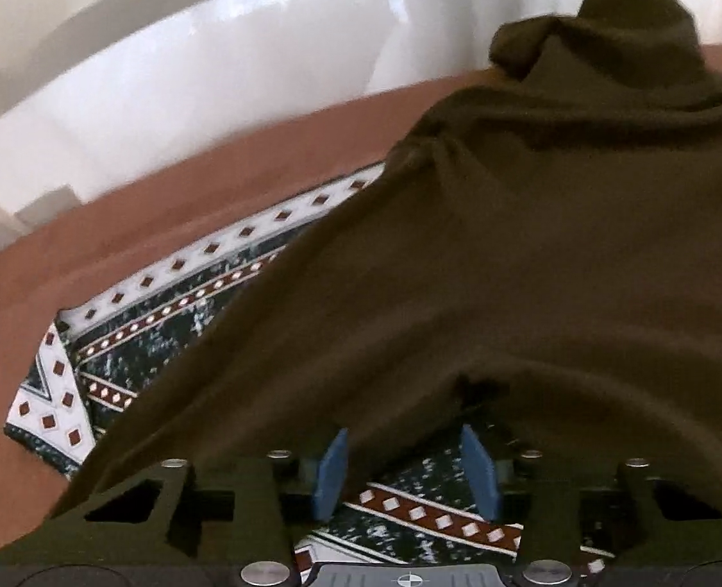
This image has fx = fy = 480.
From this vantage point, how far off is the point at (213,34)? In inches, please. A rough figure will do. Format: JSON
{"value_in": 12}

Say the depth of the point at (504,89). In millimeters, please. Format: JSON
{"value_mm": 272}

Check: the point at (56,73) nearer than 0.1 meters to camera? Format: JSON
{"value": false}

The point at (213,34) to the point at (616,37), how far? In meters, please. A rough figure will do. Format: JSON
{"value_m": 0.29}

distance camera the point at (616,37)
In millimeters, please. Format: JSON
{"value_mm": 263}

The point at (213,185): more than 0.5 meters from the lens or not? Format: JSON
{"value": false}

